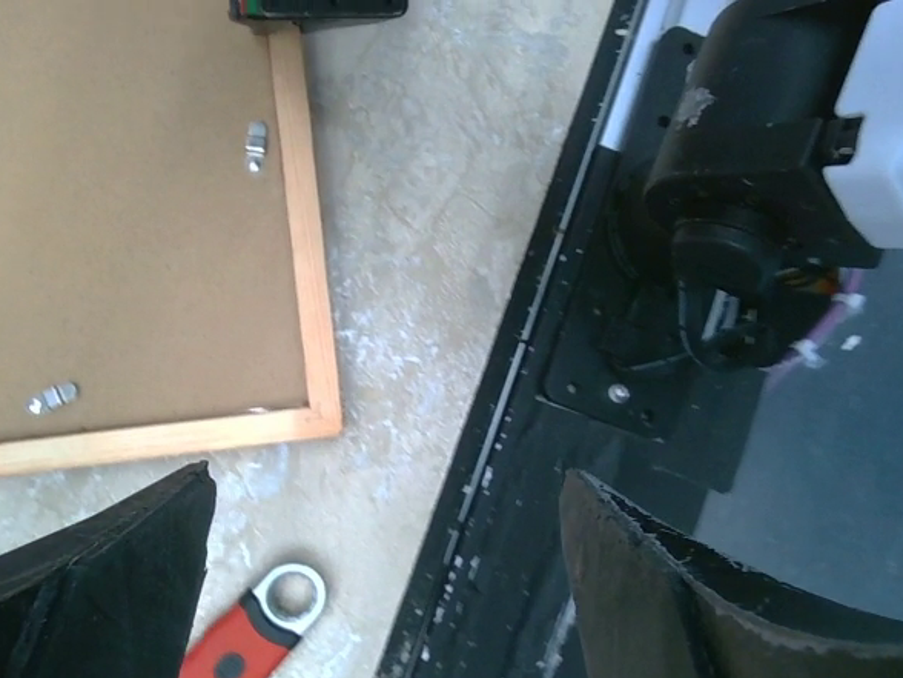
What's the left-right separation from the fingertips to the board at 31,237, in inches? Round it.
6 to the left

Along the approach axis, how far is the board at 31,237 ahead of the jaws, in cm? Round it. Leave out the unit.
16

